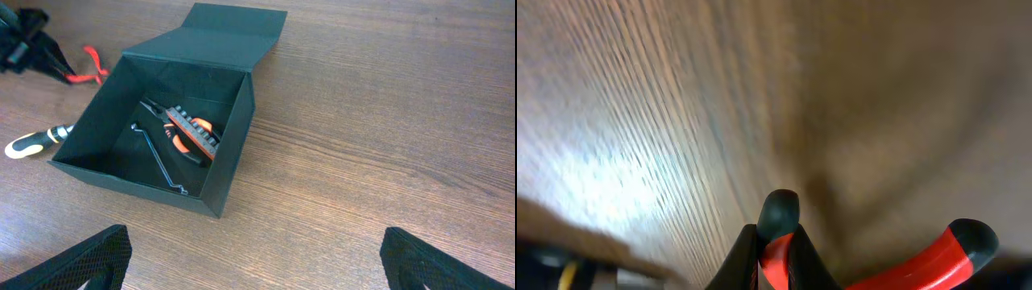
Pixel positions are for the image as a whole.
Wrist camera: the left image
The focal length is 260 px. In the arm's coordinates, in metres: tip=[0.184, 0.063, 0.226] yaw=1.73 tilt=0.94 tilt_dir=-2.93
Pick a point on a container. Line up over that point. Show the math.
Container: pixel (161, 121)
Going straight down, the gripper lands at: (270, 273)
Error right in the image ≈ -0.170 m
Error up in the image ≈ 0.217 m
Image right, in the arm's axes = (cos(yaw), sin(yaw)) = (cos(1.73), sin(1.73)) = (-0.159, 0.987)
Image up, in the arm's axes = (-sin(yaw), cos(yaw)) = (-0.987, -0.159)
Move = error right · image right + error up · image up = -0.170 · (-0.159, 0.987) + 0.217 · (-0.987, -0.159) = (-0.187, -0.202) m
Goal = tip + move = (0.184, 0.063) + (-0.187, -0.202) = (-0.003, -0.139) m
Distance to move = √((-0.187)² + (-0.202)²) = 0.275 m
Lined up before moving (within 0.02 m)? 0.275 ≥ 0.02, so no
